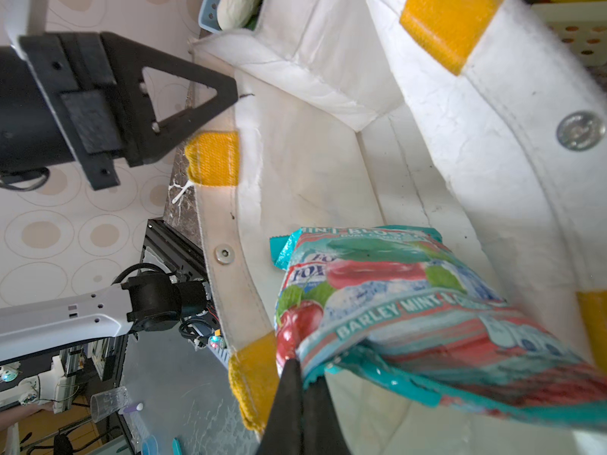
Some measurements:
how far away is the spot at pixel 22,392 from the camera in this shot
(in cm) A rough figure will do. Just the number. Answer: 95
At what distance from the camera does the spot at pixel 352,20 appear? (in cm) A rough figure will do. Just the number. Answer: 17
Please report the distance between the lens and the spot at pixel 534,86. (in cm) A rough figure will do. Just the number. Answer: 8
Quick one: depth of the spot at pixel 334,184? (in cm) A rough figure will do. Just the number. Answer: 28
In terms of distance to the camera, which is greater: the spot at pixel 131,196 or the spot at pixel 442,304? Answer: spot at pixel 131,196
What's the depth of the spot at pixel 437,348 in this frame? (in cm) A rough figure will do. Just the number. Answer: 8
Please compute the straight-line distance between the spot at pixel 352,20 and the spot at pixel 22,392. (in cm) A rough figure will do. Just the number. Answer: 150
Straight-line distance, the spot at pixel 131,196 to the spot at pixel 437,348? (in cm) A rough figure will do. Just the number. Answer: 74
